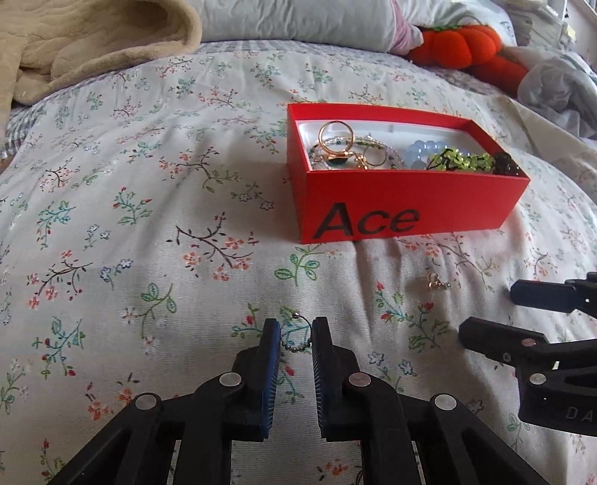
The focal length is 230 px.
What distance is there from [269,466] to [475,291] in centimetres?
15.4

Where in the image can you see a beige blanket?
(82, 44)

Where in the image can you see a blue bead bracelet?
[428,149]

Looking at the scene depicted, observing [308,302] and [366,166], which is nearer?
[308,302]

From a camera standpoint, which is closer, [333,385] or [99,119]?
[333,385]

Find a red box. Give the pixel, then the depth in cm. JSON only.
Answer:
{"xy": [406, 205], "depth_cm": 16.0}

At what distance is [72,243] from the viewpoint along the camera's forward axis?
15.2 centimetres

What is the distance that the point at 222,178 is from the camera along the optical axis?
0.676ft

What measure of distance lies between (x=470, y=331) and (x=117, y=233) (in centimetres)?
22.9

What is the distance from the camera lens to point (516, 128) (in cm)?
38.0

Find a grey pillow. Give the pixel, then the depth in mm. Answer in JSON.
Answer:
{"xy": [298, 18], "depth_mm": 499}

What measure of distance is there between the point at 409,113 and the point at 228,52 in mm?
338

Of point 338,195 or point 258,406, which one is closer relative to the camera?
point 258,406

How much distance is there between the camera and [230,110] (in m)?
0.33

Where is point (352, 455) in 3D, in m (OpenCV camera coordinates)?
(0.024, 0.091, 0.096)

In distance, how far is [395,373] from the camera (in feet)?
0.41

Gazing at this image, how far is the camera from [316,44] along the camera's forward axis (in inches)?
22.31

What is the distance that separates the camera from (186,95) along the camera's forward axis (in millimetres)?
345

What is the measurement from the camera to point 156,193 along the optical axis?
0.19 metres

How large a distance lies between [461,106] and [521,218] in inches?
12.12

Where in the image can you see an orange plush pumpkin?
[466,40]

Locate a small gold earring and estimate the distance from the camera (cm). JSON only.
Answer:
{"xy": [436, 281], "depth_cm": 15.8}

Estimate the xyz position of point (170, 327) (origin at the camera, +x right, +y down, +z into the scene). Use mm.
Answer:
(-68, 40, 130)
